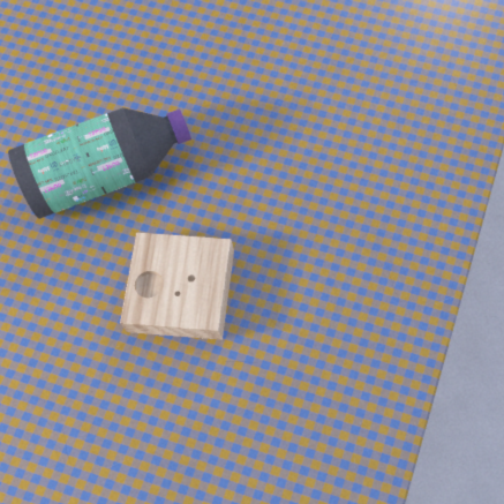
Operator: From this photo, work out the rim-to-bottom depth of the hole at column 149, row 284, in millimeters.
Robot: About 7 mm.
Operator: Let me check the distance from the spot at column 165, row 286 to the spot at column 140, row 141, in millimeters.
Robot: About 132 mm.
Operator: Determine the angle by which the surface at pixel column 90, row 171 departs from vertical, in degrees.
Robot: About 41°.
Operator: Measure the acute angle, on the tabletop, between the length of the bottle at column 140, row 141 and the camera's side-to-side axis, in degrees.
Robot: About 21°.
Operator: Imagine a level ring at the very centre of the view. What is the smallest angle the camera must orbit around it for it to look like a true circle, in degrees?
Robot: About 24°.
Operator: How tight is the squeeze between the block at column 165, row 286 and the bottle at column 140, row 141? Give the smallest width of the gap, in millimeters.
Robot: About 50 mm.
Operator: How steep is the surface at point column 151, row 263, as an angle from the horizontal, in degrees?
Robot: About 0°.
